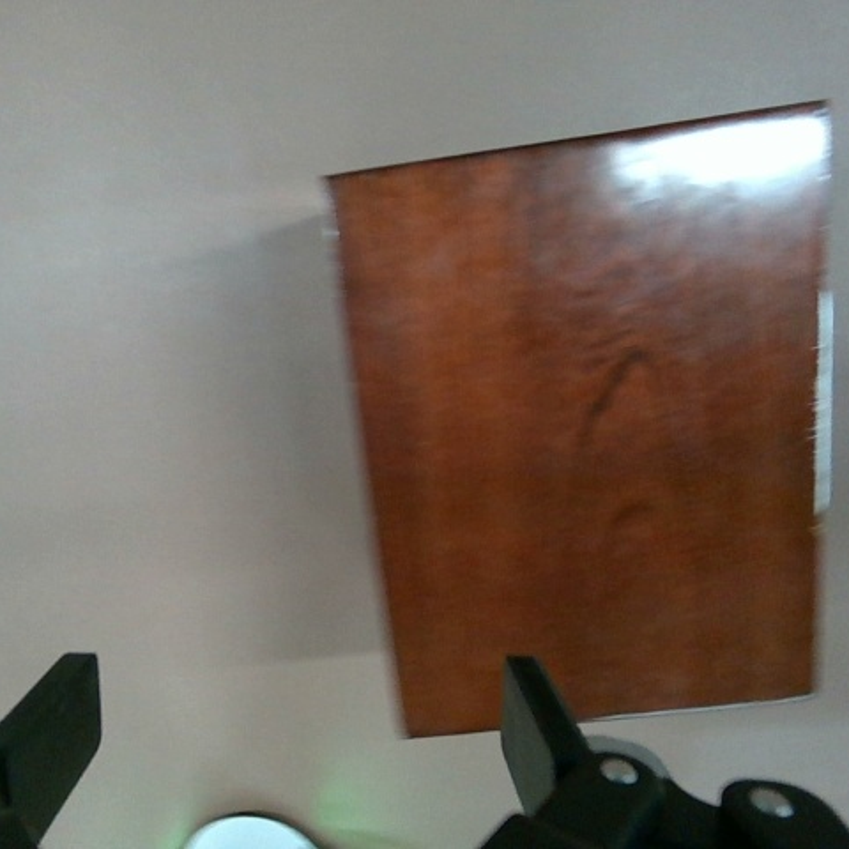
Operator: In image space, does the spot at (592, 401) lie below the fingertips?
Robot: No.
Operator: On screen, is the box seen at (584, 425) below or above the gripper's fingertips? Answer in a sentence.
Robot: In the picture, the box seen at (584, 425) is above the gripper's fingertips.
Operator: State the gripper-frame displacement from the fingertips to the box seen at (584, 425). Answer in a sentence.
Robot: It needs 14.5 centimetres to the right, 4.7 centimetres up and 22.5 centimetres forward.
